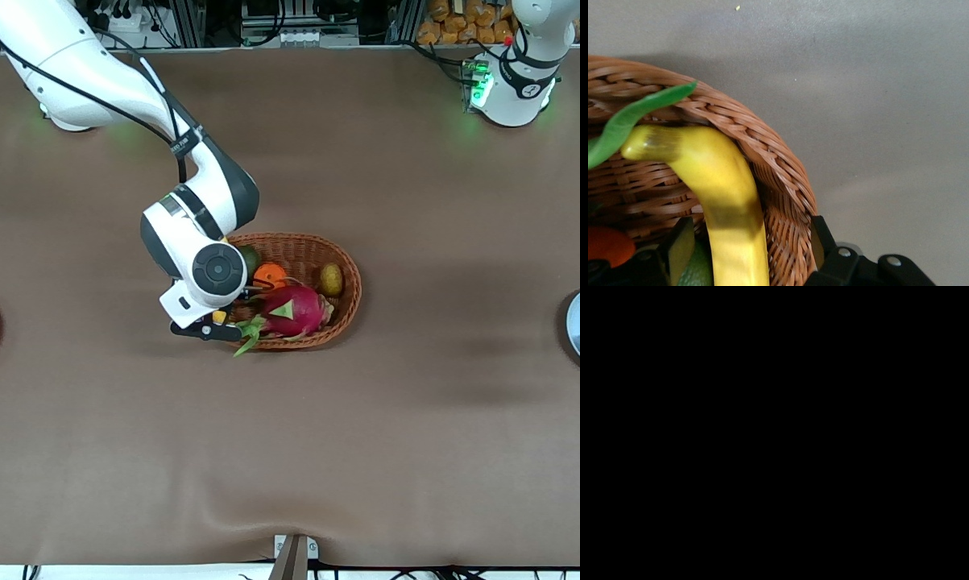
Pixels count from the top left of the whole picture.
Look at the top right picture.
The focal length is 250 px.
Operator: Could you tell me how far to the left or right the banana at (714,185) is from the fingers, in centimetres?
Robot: Measured left/right from the fingertips, the banana at (714,185) sits 2.0 centimetres left.
